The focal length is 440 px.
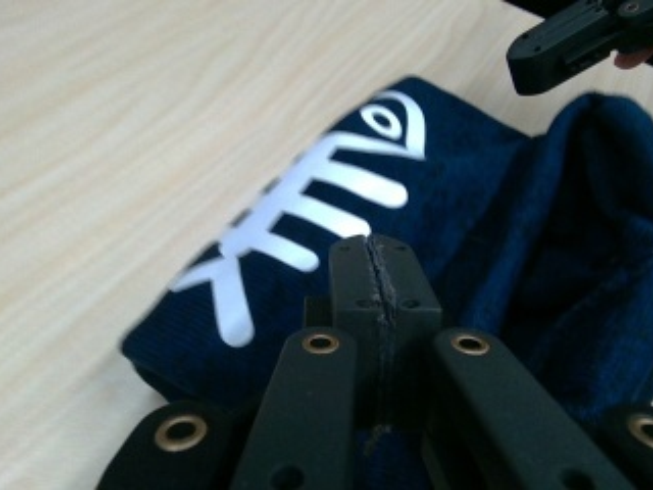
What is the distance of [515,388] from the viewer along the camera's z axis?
6.1 centimetres

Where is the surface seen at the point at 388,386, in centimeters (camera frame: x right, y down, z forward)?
(1.2, 2.6, 8.2)

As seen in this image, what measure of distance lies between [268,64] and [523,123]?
0.18 m

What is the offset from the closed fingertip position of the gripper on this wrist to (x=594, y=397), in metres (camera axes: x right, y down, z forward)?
(0.062, 0.034, 0.005)

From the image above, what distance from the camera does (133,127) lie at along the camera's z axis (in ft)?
0.81

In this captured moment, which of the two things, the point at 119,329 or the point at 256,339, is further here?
the point at 119,329

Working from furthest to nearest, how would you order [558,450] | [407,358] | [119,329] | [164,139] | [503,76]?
[503,76]
[164,139]
[119,329]
[407,358]
[558,450]

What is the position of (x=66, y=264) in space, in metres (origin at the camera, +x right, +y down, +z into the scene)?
(-0.116, 0.009, 0.196)

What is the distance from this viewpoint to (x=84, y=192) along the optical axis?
0.22 meters

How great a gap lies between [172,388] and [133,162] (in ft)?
0.47

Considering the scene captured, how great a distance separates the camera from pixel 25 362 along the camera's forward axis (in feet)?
0.56

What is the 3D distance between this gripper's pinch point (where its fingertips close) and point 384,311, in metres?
0.03

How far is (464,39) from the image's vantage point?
346 millimetres

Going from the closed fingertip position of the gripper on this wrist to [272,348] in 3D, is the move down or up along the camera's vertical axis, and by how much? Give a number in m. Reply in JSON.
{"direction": "down", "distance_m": 0.025}

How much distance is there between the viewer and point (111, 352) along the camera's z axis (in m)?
0.18

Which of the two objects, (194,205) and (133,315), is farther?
(194,205)

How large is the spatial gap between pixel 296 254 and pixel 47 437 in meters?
0.11

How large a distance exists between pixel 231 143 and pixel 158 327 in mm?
141

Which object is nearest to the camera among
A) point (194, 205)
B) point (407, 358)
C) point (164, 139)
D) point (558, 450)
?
point (558, 450)

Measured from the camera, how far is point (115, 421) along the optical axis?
0.16 metres

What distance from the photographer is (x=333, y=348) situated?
7.1cm

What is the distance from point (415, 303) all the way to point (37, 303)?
0.17 meters

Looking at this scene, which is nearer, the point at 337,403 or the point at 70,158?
the point at 337,403

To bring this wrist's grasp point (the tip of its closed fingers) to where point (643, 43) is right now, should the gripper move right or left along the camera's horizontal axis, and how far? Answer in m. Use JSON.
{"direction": "right", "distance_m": 0.123}

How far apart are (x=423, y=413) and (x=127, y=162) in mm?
209

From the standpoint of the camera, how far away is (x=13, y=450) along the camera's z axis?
6.10 inches

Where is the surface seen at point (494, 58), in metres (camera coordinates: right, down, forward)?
(0.129, -0.143, 0.337)
